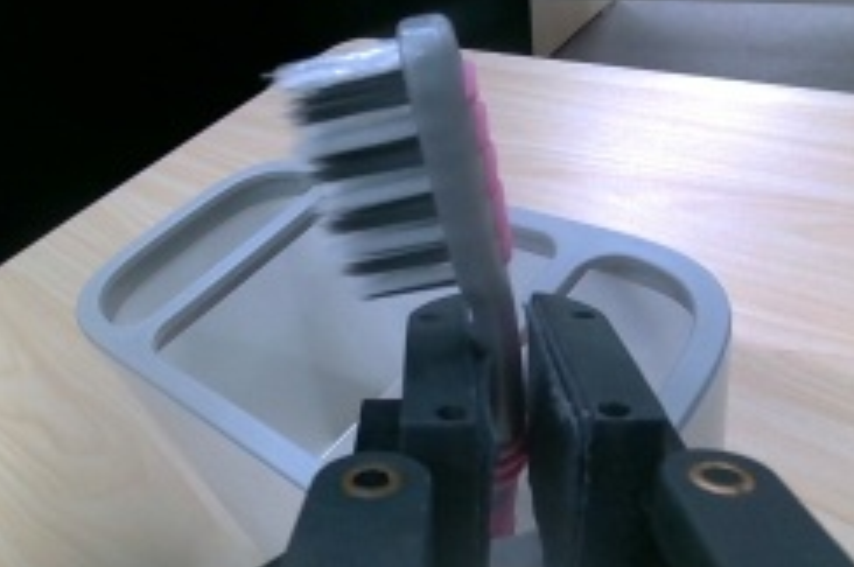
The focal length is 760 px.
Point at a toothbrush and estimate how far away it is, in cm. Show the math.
Position in the image: (390, 110)
Endpoints: (361, 283), (508, 236)
Span in pixels = sqrt((508 - 361)**2 + (283 - 236)**2) = 154 px
Actual span ~ 1.9 cm
Depth = focal length * actual span / span in pixels = 760 * 1.9 / 154 = 9.4 cm
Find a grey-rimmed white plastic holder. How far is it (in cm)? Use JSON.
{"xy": [225, 313], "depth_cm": 18.9}
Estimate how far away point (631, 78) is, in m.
0.437
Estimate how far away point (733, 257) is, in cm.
30.8
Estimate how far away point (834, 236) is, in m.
0.303
